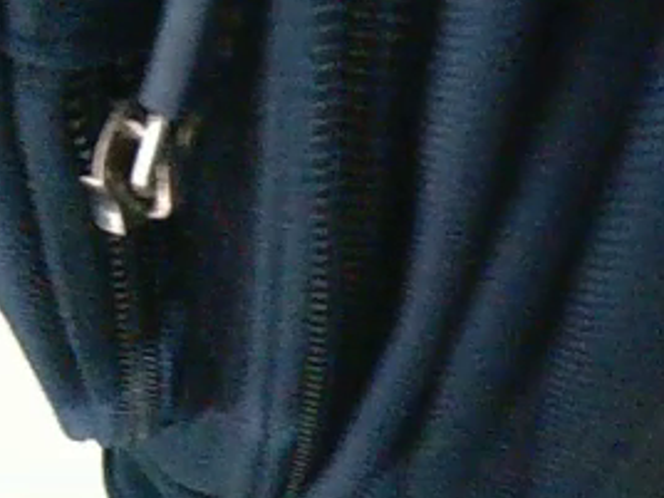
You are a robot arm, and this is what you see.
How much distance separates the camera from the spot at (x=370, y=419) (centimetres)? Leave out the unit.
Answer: 10.3
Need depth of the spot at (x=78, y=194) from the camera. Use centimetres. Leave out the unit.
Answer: 10.1
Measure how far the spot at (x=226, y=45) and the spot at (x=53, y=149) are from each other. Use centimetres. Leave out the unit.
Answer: 2.1
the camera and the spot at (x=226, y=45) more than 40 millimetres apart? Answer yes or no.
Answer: yes
